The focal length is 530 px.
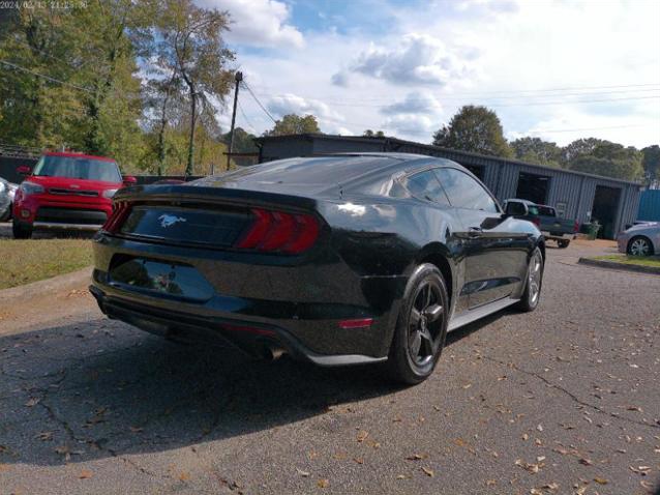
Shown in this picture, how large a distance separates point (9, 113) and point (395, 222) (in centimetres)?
3839

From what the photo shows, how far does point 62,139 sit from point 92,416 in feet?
122

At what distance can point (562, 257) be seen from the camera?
1522 cm

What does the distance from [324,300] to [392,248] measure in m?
0.58

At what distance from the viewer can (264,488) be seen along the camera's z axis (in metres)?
2.21

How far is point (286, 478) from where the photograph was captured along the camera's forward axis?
7.54 ft

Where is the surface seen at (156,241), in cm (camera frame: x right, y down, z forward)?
(-97, -3, 297)

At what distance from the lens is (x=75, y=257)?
7207 mm

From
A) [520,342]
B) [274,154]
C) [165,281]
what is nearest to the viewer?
[165,281]

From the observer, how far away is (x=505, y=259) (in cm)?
491

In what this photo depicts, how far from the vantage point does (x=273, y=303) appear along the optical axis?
2.67 meters

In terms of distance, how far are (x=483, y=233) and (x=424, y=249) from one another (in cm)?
123

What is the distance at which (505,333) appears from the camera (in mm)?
4969

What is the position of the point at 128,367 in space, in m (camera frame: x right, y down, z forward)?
(-1.33, 0.79, 3.51)

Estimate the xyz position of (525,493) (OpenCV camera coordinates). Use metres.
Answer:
(0.85, 1.07, 2.31)

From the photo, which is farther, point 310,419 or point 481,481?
point 310,419

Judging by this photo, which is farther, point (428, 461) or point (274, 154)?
point (274, 154)

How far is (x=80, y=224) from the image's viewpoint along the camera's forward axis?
9250 mm

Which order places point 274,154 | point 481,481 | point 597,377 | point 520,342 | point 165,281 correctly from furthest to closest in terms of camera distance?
point 274,154 > point 520,342 > point 597,377 > point 165,281 > point 481,481

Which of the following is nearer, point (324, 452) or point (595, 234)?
point (324, 452)

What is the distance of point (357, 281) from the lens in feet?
9.46

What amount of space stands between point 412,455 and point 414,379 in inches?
33.4

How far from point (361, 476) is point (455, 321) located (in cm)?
190
